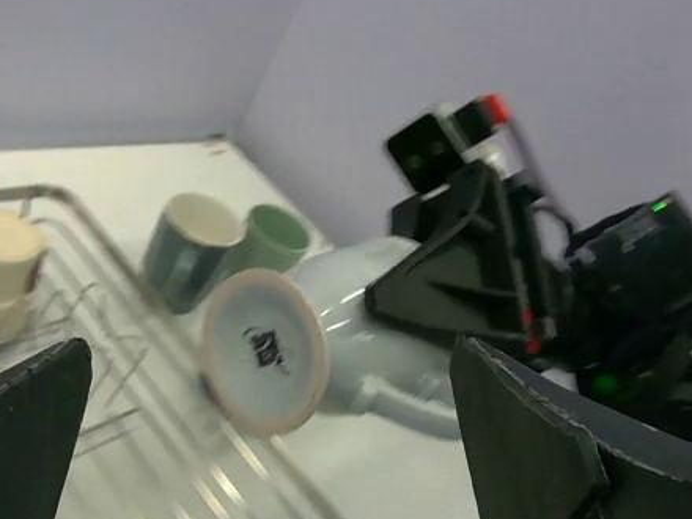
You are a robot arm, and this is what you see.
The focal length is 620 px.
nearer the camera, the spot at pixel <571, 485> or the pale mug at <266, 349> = spot at pixel <571, 485>
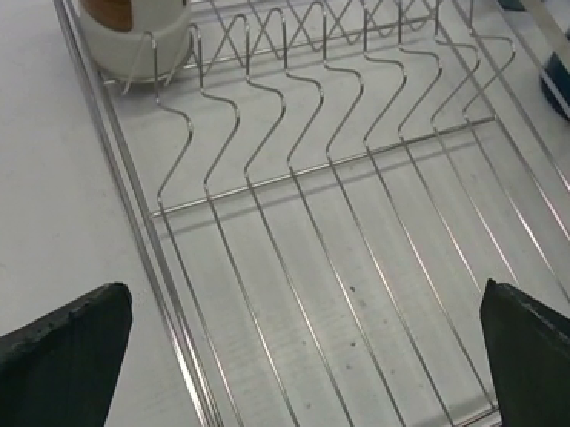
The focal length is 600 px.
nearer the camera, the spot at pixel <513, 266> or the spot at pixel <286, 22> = spot at pixel <513, 266>
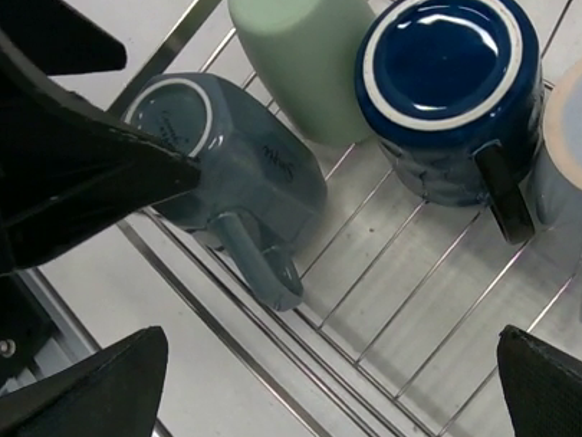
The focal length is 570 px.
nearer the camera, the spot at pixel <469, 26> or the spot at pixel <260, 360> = spot at pixel <469, 26>
